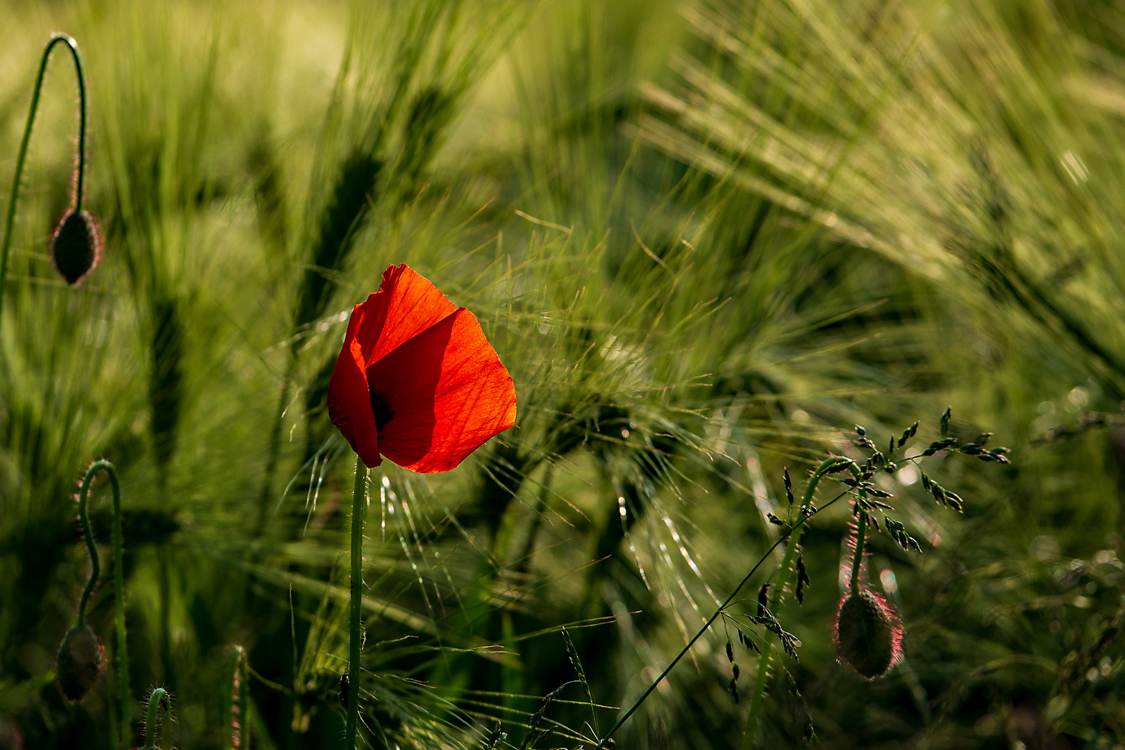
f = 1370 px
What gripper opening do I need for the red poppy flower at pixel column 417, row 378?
45 millimetres
